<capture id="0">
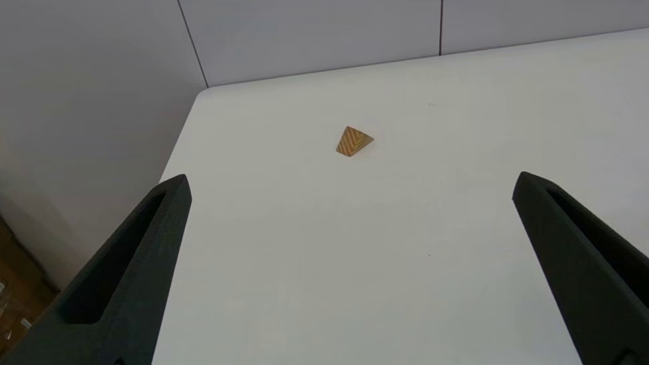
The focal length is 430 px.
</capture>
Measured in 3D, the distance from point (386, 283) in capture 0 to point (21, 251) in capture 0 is 1069 millimetres.
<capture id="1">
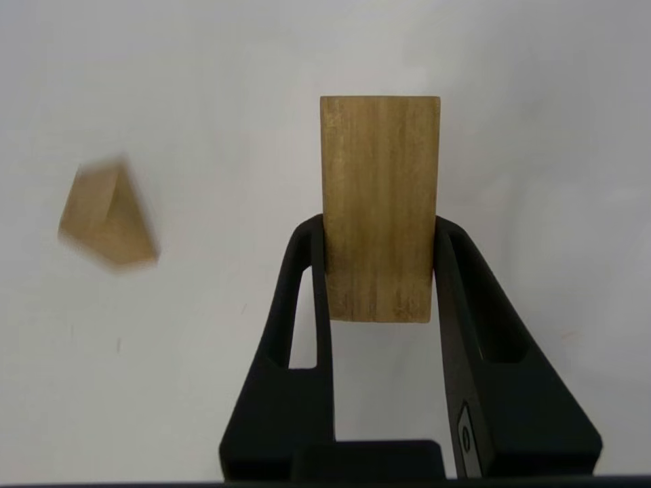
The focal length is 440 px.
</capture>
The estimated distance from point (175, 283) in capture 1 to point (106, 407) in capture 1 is 84 millimetres.
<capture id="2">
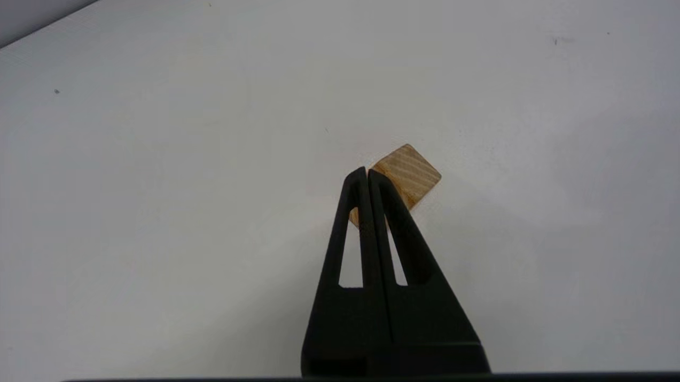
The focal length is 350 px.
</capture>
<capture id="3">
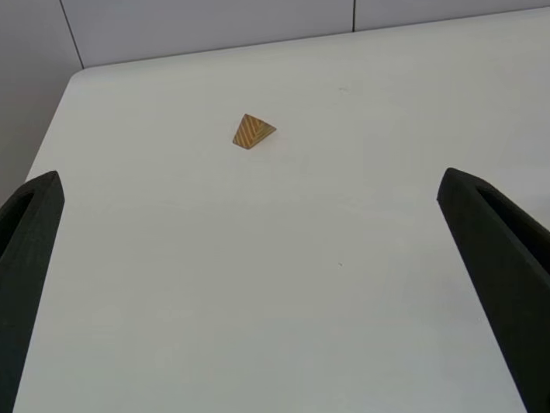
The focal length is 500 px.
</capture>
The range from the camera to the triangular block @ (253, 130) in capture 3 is 550 millimetres.
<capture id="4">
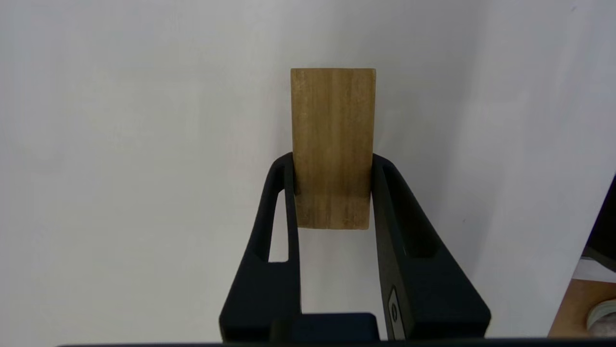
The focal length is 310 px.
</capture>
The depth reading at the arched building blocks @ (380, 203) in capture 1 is 109 millimetres.
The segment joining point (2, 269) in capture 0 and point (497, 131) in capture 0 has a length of 1122 millimetres.
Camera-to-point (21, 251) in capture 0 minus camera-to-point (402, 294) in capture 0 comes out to 695 millimetres.
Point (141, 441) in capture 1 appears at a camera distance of 232 millimetres.
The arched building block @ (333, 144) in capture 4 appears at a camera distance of 107 millimetres.
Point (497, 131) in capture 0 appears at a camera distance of 542 millimetres.
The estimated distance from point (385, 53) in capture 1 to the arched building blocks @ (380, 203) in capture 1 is 85 millimetres.
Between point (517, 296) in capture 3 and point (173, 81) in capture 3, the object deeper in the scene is point (173, 81) in capture 3.
